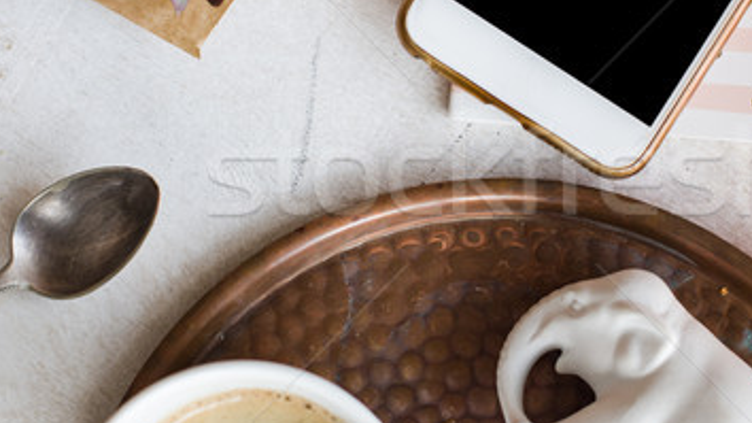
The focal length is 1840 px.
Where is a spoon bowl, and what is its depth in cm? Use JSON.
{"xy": [83, 230], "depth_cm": 47.2}
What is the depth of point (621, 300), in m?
0.452
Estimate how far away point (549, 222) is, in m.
0.476
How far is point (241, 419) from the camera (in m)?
0.448
